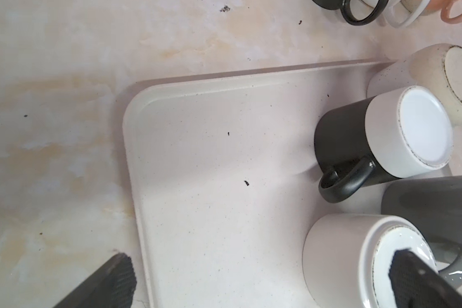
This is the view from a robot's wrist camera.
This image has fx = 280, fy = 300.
**From the camera, how far is the speckled cream mug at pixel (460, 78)?**
~0.286 meters

**By how much, and which way, is the speckled cream mug off to the side of the gripper?**
right by 0.209 meters

